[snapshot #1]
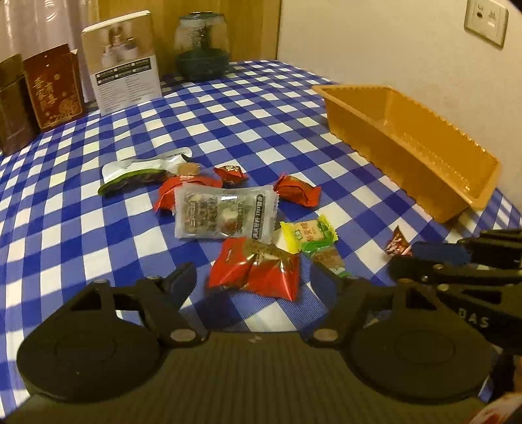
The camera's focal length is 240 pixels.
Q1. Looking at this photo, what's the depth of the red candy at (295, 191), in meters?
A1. 0.229

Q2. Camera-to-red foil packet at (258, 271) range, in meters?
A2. 0.157

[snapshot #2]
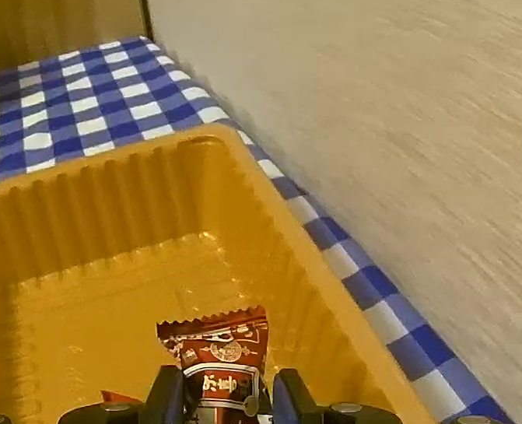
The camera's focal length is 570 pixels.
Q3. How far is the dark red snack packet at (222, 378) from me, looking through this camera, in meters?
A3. 0.140

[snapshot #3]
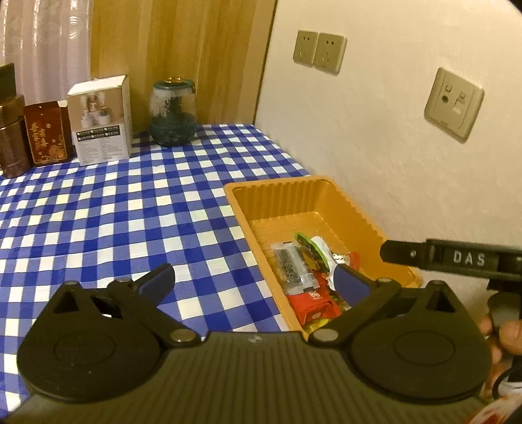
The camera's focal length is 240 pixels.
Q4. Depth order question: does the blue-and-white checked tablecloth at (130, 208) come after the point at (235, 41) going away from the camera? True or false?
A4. false

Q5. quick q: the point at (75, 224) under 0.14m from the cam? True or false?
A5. false

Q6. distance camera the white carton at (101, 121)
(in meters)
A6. 0.433

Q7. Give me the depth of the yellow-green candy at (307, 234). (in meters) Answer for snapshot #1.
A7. 0.197

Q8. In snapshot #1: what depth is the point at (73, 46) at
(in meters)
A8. 0.790

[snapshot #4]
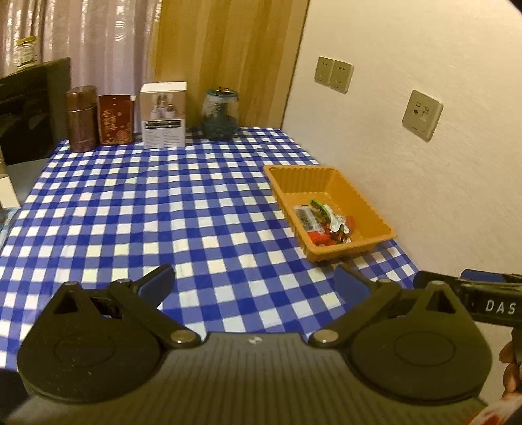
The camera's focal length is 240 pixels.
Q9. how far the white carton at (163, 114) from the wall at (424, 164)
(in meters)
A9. 0.680

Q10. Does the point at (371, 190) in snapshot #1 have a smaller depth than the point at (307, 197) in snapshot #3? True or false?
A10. true

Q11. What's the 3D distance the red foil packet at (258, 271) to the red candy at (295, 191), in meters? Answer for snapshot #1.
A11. 0.098

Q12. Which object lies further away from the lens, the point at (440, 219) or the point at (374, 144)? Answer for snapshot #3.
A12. point at (374, 144)

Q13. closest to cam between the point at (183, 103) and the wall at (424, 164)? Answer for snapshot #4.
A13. wall at (424, 164)

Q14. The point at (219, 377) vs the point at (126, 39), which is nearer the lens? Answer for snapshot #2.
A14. point at (219, 377)

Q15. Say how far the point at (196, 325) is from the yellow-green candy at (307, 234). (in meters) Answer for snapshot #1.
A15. 0.113

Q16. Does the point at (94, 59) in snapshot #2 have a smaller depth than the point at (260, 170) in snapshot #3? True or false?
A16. false

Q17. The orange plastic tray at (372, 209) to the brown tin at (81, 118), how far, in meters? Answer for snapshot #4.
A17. 0.815

